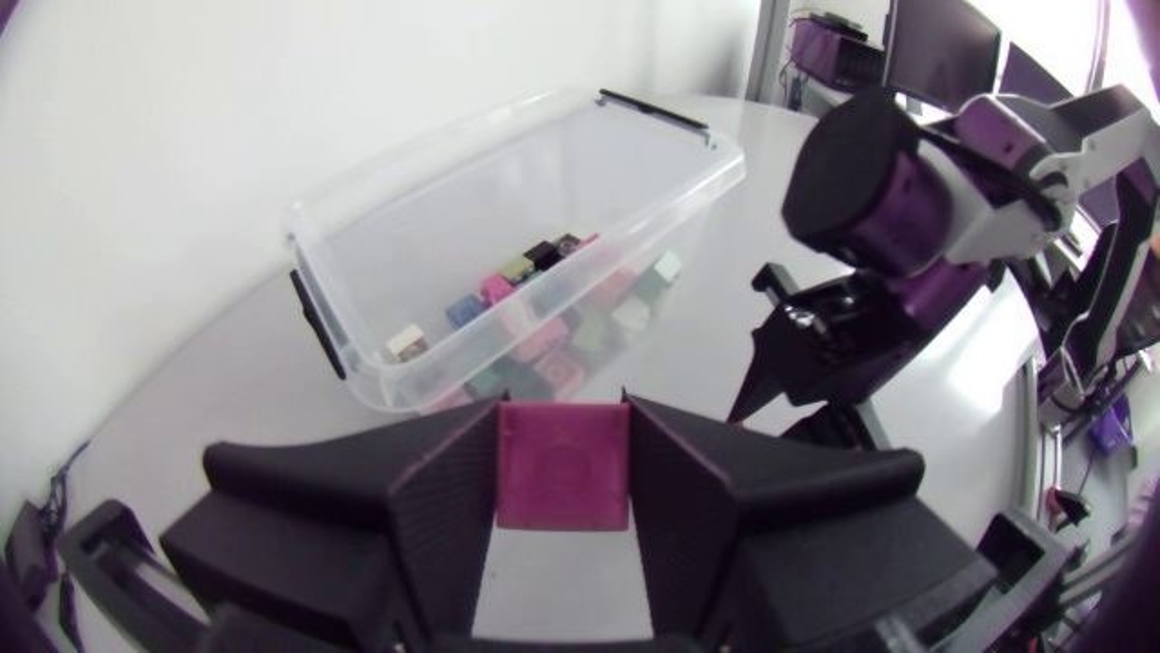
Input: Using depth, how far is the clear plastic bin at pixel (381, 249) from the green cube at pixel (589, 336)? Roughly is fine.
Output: The distance separating the clear plastic bin at pixel (381, 249) and the green cube at pixel (589, 336) is roughly 7 inches.
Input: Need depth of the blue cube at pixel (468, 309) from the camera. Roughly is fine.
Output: Along the camera's viewing axis, the blue cube at pixel (468, 309) is 14 inches out.
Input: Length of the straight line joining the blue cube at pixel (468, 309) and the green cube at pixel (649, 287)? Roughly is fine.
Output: distance from the blue cube at pixel (468, 309) to the green cube at pixel (649, 287) is roughly 6 inches
